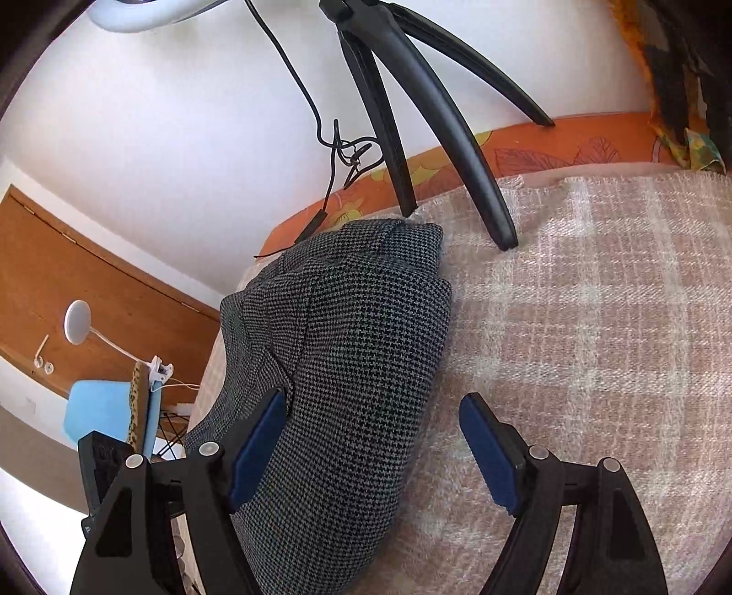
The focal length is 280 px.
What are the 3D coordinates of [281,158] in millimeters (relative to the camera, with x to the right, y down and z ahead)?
(-124, -225, 343)

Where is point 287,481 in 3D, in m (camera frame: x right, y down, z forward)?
(-0.039, 0.078, 0.113)

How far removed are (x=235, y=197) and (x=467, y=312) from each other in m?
0.514

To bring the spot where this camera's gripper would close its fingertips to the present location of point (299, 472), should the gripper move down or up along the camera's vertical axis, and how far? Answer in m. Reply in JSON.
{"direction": "down", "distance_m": 0.035}

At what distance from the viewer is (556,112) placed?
0.472 feet

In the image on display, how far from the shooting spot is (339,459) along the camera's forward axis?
10.9cm

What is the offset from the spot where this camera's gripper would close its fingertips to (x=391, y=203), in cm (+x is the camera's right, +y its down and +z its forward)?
(1.9, -13.9, 11.3)

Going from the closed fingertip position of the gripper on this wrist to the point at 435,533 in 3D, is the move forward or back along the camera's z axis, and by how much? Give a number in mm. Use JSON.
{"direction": "back", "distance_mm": 38}

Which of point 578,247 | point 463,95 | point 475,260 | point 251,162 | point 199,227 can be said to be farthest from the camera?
point 199,227

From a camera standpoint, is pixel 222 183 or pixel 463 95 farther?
pixel 222 183

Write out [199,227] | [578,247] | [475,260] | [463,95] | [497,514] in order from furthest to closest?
[199,227]
[463,95]
[475,260]
[578,247]
[497,514]

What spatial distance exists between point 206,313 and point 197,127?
3.771 feet

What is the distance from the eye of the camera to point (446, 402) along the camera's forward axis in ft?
0.401

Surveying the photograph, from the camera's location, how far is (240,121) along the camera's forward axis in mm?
279

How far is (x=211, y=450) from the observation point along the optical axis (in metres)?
0.068

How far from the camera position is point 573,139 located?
12.7 centimetres

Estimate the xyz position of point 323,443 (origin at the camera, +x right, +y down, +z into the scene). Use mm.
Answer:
(-20, 56, 115)

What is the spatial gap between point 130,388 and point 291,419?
753mm

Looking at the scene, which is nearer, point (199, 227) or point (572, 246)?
point (572, 246)

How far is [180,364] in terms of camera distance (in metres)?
1.119

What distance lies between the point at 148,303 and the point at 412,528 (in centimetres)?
142.2

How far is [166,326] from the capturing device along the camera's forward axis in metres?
1.093

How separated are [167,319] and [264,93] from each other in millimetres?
1240

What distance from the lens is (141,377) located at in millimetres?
566

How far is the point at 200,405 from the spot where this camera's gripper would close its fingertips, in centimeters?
39.7

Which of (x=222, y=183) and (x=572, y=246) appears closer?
(x=572, y=246)

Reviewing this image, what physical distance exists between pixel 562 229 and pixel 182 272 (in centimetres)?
145.7
